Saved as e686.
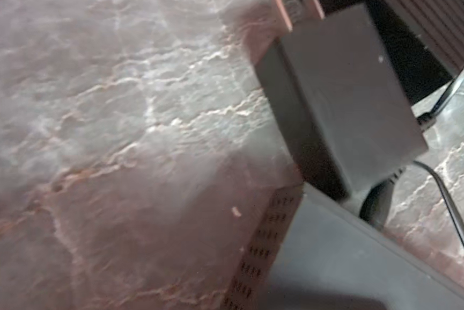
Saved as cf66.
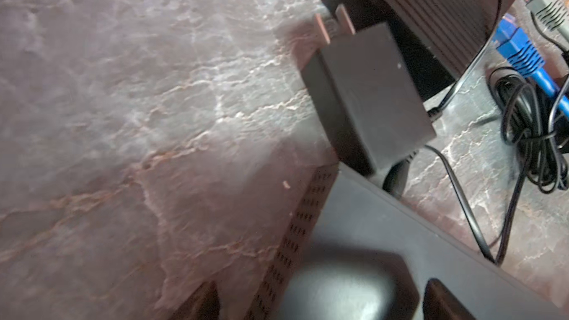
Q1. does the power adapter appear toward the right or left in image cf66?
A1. Right

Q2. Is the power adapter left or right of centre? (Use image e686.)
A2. Right

